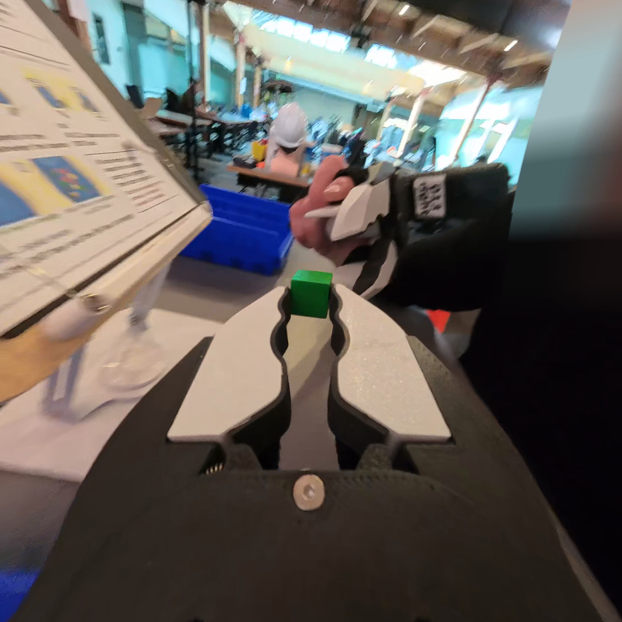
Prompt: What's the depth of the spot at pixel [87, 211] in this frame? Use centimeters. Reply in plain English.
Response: From where the picture was taken, the spot at pixel [87, 211] is about 18.9 centimeters away.

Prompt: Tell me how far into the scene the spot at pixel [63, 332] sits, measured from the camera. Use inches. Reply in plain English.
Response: The estimated depth of the spot at pixel [63, 332] from the camera is 5.5 inches.

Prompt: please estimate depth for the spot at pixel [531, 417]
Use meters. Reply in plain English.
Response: The spot at pixel [531, 417] appears at a camera distance of 0.321 meters.

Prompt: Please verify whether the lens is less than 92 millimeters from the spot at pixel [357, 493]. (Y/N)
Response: Y

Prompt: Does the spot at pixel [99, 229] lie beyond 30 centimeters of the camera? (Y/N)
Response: N

